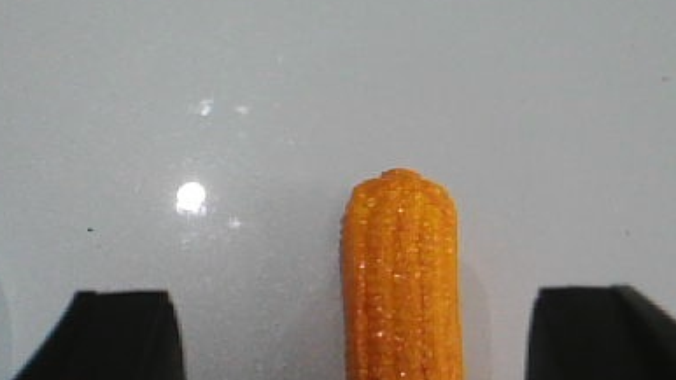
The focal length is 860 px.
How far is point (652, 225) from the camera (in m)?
0.36
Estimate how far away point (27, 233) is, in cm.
38.5
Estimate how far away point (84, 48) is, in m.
0.45
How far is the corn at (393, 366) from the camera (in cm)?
30.4
